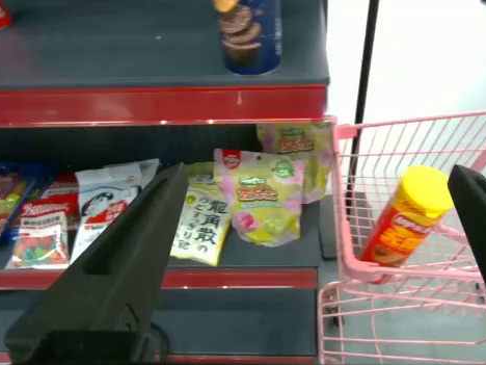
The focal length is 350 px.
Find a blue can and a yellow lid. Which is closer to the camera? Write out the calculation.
Blue can: pixel (248, 17), depth: about 33.1 cm
Yellow lid: pixel (424, 181), depth: about 43.2 cm
Compare the depths: 33.1 < 43.2
Answer: blue can
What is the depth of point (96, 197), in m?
0.764
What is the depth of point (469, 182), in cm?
11.5
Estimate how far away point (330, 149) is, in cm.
73.3
